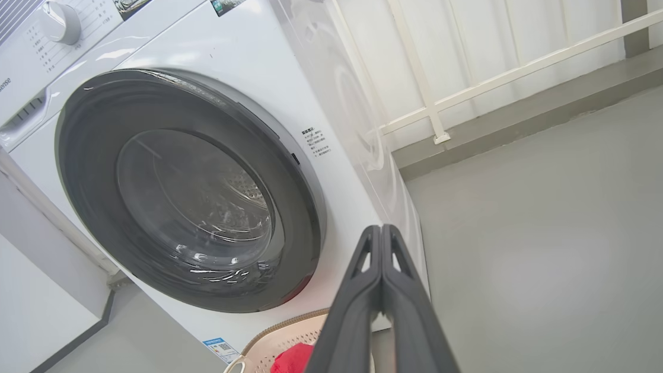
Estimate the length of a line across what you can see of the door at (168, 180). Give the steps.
Actual span ≈ 44.9 cm
Edge pixels: (61, 119), (317, 264)
Span in the image = sqrt((317 - 61)^2 + (264 - 119)^2) = 294 px
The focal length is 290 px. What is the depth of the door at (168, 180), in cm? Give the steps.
Depth = focal length * actual span / span in the image = 290 * 44.9 / 294 = 44.3 cm
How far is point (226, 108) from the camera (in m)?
0.38
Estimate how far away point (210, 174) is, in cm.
52.5
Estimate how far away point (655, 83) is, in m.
0.96
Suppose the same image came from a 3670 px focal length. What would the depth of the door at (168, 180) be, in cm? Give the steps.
Depth = focal length * actual span / span in the image = 3670 * 44.9 / 294 = 560.5 cm
